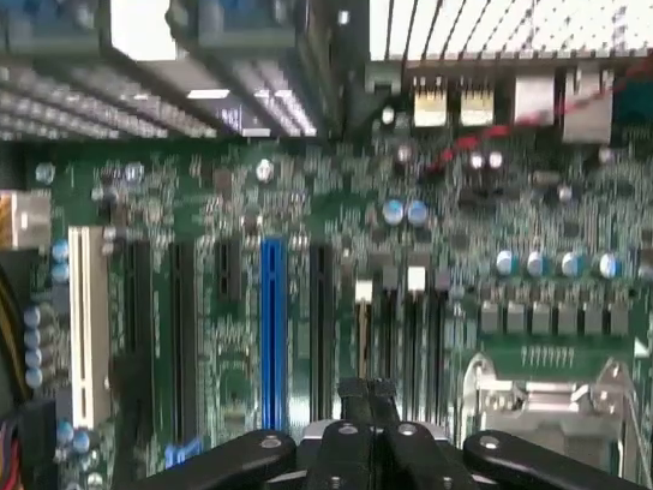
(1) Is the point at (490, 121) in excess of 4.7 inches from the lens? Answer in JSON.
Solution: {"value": true}
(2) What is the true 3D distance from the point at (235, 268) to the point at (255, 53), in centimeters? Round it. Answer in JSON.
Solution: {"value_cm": 12}
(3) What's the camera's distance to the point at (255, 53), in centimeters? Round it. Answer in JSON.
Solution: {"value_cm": 10}
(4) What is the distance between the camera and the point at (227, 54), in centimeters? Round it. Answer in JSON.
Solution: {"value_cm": 10}
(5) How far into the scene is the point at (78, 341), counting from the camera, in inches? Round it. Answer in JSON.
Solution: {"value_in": 8}
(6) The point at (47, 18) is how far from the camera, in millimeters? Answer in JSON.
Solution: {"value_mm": 97}
